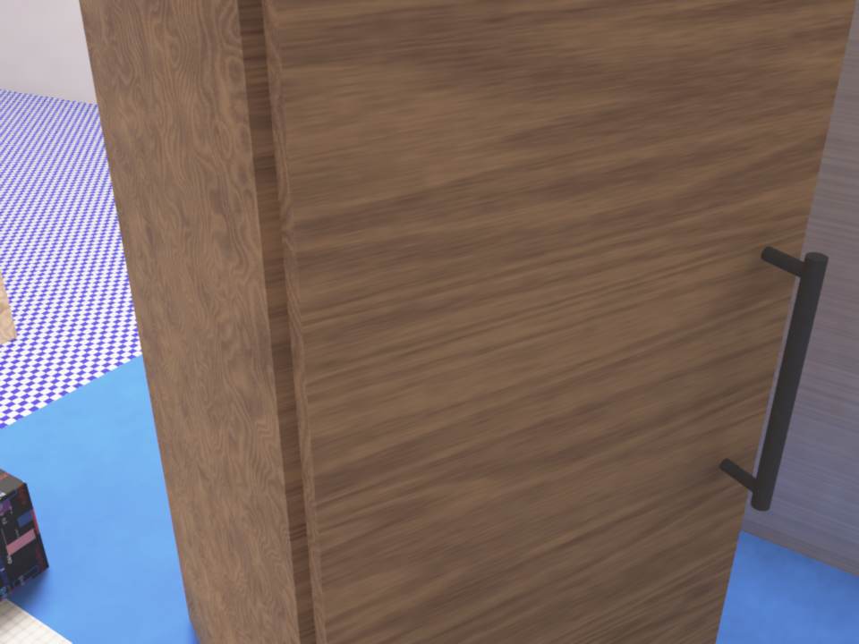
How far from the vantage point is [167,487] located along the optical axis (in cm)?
69.9

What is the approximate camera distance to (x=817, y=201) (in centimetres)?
71.0

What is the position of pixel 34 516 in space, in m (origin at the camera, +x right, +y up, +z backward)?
(-0.348, -0.172, -0.801)

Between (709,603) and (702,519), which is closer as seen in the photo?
(702,519)

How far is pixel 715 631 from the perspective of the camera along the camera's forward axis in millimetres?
637

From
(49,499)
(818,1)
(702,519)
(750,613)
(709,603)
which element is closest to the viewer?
(818,1)

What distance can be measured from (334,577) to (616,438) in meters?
0.166

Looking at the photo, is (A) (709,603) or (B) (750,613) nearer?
(A) (709,603)

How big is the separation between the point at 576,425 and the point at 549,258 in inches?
4.02

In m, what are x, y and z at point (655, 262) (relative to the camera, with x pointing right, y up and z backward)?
(0.109, 0.029, -0.439)

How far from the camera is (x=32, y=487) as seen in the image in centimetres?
93.3

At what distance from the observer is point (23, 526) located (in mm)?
794

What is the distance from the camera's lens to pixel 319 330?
1.165 feet

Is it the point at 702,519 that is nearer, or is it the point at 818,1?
the point at 818,1

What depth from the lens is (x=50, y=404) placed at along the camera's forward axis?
106.3 centimetres

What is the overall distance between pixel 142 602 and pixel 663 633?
0.452 metres

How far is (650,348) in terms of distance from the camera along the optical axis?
46.5 cm

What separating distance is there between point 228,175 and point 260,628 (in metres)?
0.286

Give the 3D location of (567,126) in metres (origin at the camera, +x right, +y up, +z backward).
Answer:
(0.057, 0.081, -0.375)

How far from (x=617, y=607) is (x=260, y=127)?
1.249ft

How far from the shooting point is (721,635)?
0.764 meters

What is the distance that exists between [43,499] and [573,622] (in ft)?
1.990

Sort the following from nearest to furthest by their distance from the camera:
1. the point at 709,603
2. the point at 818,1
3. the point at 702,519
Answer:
the point at 818,1
the point at 702,519
the point at 709,603
